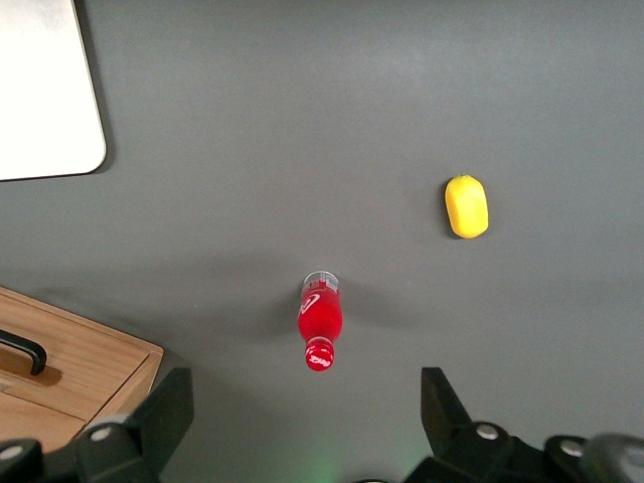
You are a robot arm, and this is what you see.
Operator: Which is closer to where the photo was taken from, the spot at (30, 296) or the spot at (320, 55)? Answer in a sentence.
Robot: The nearer to the camera, of the spot at (30, 296) and the spot at (320, 55), is the spot at (320, 55).
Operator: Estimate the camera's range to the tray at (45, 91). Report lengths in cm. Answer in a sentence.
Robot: The depth of the tray at (45, 91) is 47.8 centimeters.
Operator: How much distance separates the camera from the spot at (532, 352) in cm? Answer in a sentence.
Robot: The spot at (532, 352) is at a depth of 58.1 centimeters.
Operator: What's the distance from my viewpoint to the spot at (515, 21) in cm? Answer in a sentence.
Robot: Measured from the camera, the spot at (515, 21) is 46.7 centimeters away.
